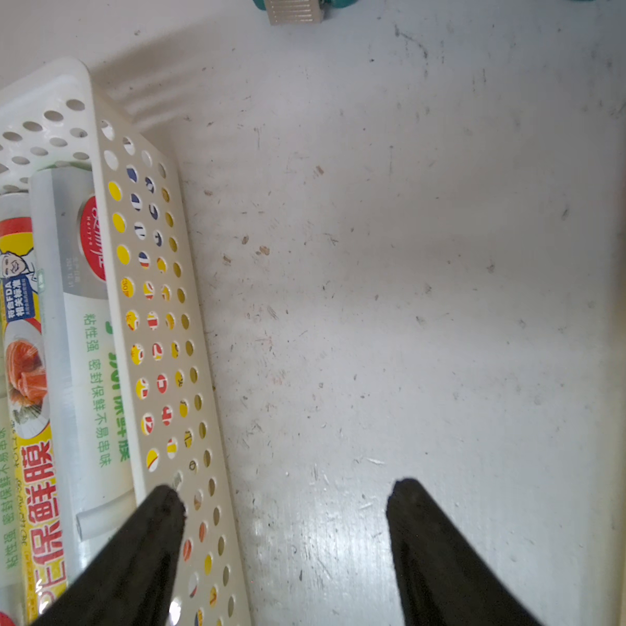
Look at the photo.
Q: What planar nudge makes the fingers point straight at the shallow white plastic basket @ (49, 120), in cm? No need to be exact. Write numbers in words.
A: twelve centimetres left and nine centimetres up
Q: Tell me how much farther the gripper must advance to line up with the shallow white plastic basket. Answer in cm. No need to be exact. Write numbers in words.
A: fourteen centimetres
